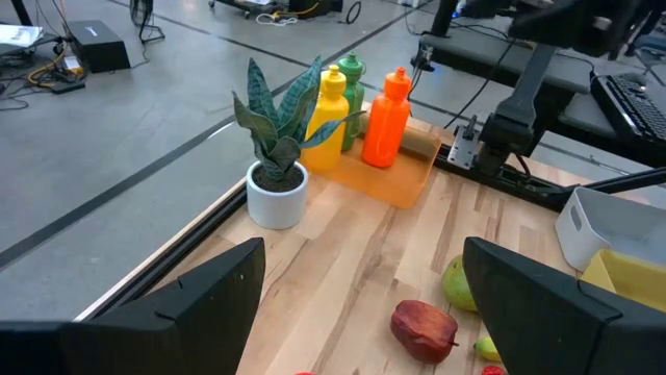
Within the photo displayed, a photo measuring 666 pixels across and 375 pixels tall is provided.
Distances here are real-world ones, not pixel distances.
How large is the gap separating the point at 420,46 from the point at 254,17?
3.77 meters

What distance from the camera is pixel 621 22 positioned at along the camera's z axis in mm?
320

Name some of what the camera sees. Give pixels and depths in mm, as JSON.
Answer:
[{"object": "orange bottle", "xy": [387, 104], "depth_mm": 617}]

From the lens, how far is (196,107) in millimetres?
2391

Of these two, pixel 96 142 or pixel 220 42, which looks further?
pixel 220 42

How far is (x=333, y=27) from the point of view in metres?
4.24

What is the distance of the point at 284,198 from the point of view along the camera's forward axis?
49.7 cm

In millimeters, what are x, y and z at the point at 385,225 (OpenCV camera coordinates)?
(85, 60, 580)

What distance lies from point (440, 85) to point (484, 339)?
10.256ft

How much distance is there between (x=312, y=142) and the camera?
18.17 inches

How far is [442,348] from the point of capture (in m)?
0.38

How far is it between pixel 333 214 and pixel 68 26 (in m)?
3.21

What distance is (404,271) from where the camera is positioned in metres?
0.51

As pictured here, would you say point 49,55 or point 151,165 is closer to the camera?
point 151,165

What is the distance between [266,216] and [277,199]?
0.04 meters

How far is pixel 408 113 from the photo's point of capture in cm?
64.0

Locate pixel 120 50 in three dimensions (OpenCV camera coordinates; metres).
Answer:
(-1.669, -1.083, 2.580)

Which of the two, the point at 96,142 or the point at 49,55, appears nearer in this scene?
the point at 96,142
